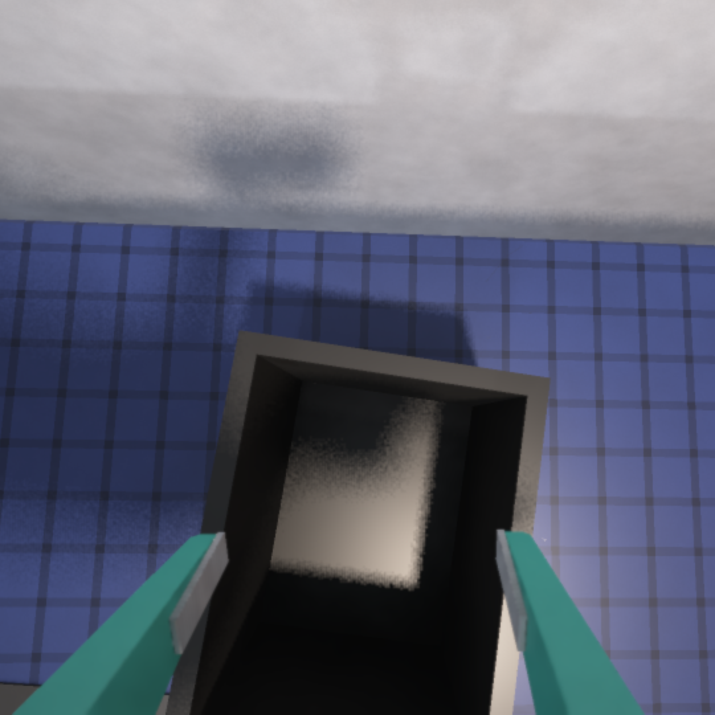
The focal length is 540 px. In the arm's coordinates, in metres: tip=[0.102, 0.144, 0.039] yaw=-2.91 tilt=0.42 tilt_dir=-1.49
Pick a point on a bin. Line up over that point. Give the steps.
Bin: at (363, 534)
Spot straight below the gripper: (370, 484)
Gap right in the picture: about -0.002 m
Gap up in the picture: about -0.018 m
Picture right, in the arm's axes = (cos(yaw), sin(yaw)) = (cos(-2.91), sin(-2.91)) = (-0.973, -0.230)
Picture up, in the arm's axes = (-sin(yaw), cos(yaw)) = (0.230, -0.973)
Move = gap right * picture right + gap up * picture up = -0.002 * (-0.973, -0.230) + (-0.018) * (0.230, -0.973) = (-0.002, 0.018) m
New position = tip + move = (0.102, 0.144) + (-0.002, 0.018) = (0.100, 0.162) m
Length of the move = sqrt((-0.002)^2 + 0.018^2) = 0.018 m
Lined up already (within 0.02 m)? 0.018 < 0.02, so yes
